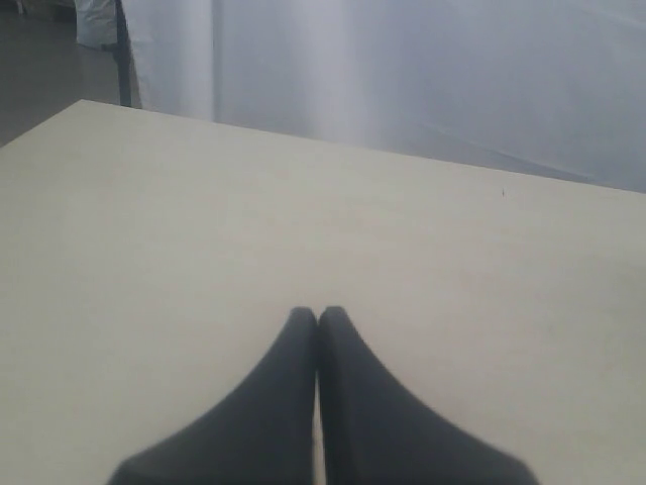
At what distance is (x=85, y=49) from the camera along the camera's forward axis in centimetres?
309.4

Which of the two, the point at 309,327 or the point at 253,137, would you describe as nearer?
the point at 309,327

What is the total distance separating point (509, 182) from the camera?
0.694 m

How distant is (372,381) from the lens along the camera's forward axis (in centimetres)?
8.2

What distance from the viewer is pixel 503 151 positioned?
1.017 metres

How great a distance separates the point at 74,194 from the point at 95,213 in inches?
1.68

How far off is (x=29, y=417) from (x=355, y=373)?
0.278m

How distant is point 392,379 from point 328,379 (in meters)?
0.013

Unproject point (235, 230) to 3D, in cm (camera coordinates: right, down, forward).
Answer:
(-8.3, 1.0, 48.0)

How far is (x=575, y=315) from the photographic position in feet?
1.479

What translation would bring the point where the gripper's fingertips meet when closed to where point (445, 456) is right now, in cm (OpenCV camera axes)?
(1.3, -0.5, -6.2)

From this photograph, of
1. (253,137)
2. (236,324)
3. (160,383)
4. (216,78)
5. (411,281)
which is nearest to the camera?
(160,383)

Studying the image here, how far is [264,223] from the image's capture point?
501 mm

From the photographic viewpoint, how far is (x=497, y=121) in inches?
38.69

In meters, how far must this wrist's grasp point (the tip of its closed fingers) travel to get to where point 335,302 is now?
0.296

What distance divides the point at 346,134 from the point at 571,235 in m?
0.485

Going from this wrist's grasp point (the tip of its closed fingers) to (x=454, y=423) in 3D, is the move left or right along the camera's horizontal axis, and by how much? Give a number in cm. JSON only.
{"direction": "right", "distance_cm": 8.6}

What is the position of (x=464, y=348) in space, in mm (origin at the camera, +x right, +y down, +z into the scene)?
(112, 100, 392)

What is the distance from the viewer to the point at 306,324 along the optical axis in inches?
4.14

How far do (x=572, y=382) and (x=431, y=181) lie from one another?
13.00 inches

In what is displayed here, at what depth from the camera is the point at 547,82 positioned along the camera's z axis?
937 millimetres

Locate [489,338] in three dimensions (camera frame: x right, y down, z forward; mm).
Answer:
(136, 96, 406)

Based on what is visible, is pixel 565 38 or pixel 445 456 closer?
pixel 445 456

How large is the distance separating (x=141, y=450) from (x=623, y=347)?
383 mm

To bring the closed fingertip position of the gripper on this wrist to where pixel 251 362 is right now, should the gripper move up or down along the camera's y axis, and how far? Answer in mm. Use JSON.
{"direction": "down", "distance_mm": 66}

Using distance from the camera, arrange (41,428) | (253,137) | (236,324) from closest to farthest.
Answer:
(41,428)
(236,324)
(253,137)

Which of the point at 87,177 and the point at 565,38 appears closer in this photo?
the point at 87,177
